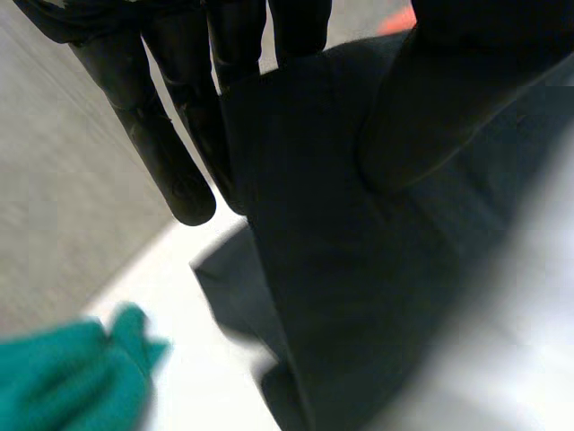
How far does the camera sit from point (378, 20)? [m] ~1.042 metres.
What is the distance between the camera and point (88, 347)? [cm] ~36.9 centimetres.
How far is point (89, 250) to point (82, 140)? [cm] ~21.0 centimetres.
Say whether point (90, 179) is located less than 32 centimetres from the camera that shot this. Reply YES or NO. NO.
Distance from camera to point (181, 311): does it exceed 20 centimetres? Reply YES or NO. YES.
